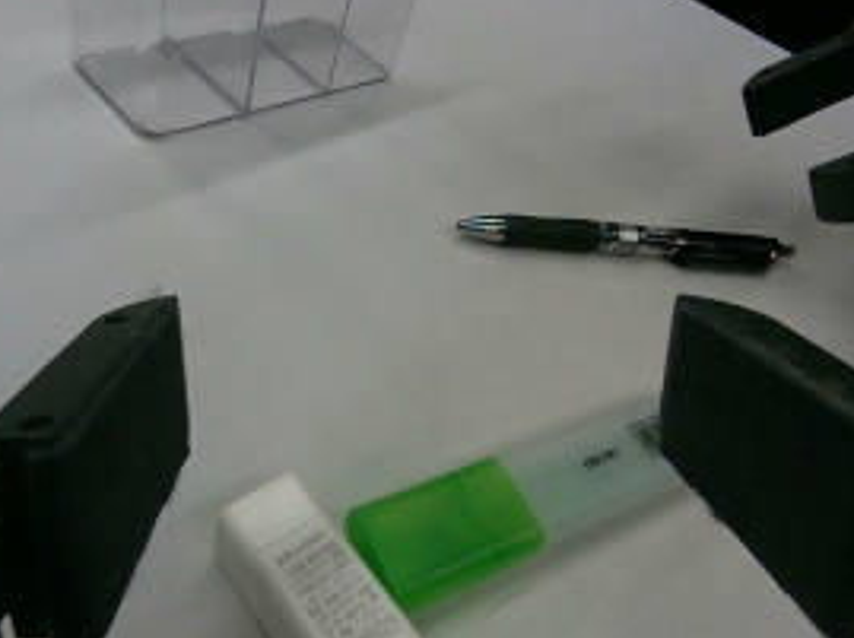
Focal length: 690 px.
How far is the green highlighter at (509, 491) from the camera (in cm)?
15.1
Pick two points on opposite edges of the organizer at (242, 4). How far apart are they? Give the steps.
True span ≈ 13.4 cm
Opposite edges: (71, 22), (407, 22)
Span in pixels = 407 - 71 = 336 px
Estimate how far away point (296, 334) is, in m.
0.200
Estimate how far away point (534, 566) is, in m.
0.167
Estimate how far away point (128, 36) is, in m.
0.230
